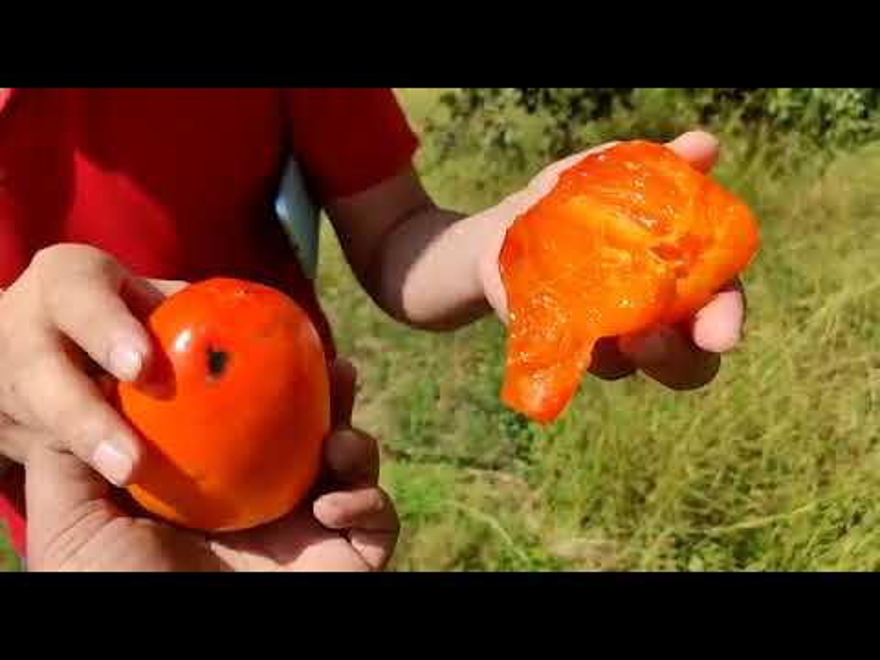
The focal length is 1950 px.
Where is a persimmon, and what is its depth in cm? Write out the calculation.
Position in the image: (613, 263)
Edge pixels: (503, 387), (708, 178)
Size in the image = sqrt((708 - 503)^2 + (387 - 178)^2) = 293 px
True size ≈ 10.5 cm
Depth = focal length * true size / size in the image = 1950 * 10.5 / 293 = 69.9 cm
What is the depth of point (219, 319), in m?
0.66
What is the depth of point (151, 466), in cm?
66.4
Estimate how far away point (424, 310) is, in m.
0.82
